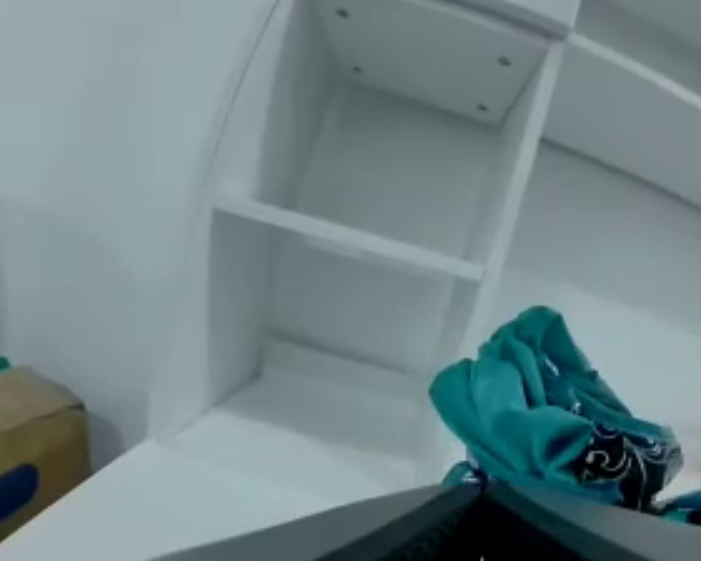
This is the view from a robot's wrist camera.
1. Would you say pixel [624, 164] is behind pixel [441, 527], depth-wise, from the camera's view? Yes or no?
yes
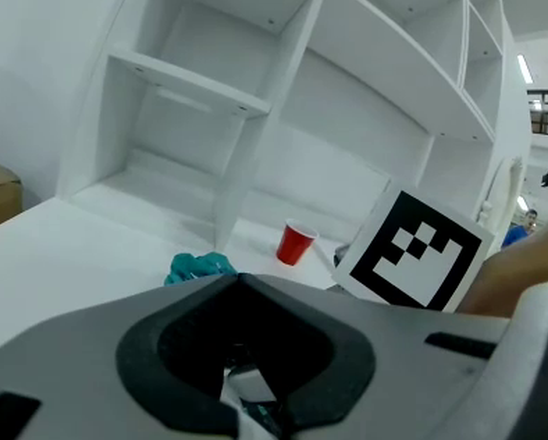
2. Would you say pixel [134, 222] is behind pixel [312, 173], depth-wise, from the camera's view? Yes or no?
no
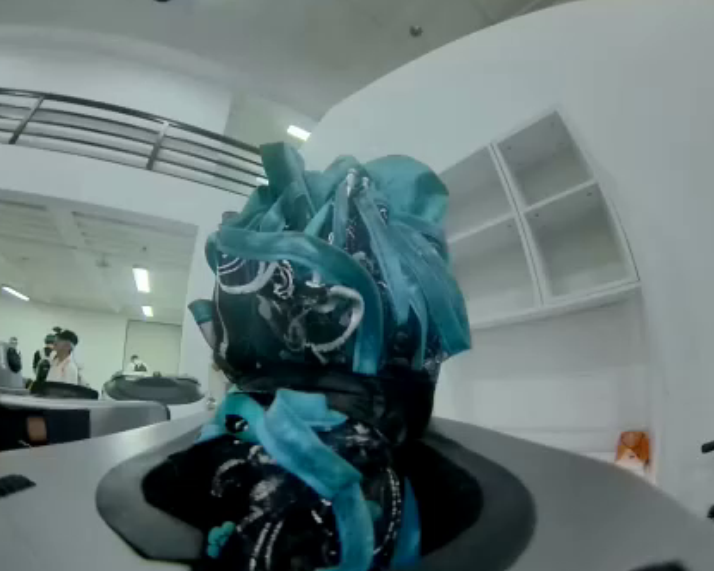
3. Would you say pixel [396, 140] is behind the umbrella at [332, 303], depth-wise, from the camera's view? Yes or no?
yes
